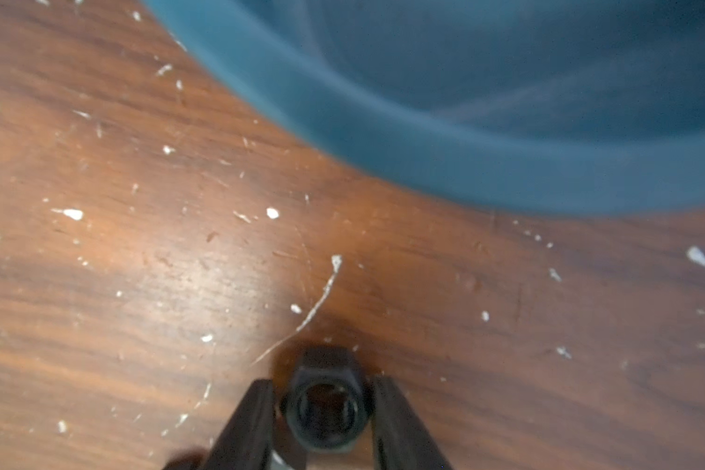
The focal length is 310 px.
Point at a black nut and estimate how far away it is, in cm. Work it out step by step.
Position in the image: (327, 395)
Edges: (283, 399), (369, 399)
Span in pixels = 369 - 283 = 86 px
Actual span ≈ 2.4 cm
Depth = focal length * actual span / span in pixels = 310 * 2.4 / 86 = 8.7 cm
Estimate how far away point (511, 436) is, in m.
0.098
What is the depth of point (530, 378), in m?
0.096
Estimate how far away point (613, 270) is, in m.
0.091
